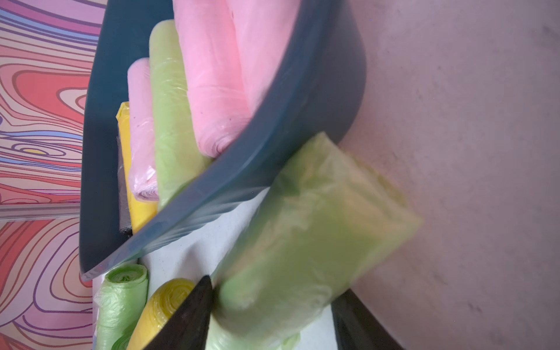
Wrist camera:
In this picture, how far from the camera is the spot at (173,191)?
Answer: ~0.129 m.
Distance of the spot at (157,19) from the lens?
Answer: ~0.218 m.
Compare the depth of the spot at (477,78) and the spot at (104,41); which is closer to the camera?
Answer: The spot at (477,78).
Measure how far the spot at (107,175) and the spot at (173,191) are from each other.
Answer: ~0.238 m.
What's the distance to the spot at (101,272) from the camera position?
Answer: ~0.166 m.
camera to the spot at (107,175) distance pls
Answer: ~0.289 m.
What's the depth of the spot at (484,104) in this frame?
Answer: ~0.072 m.
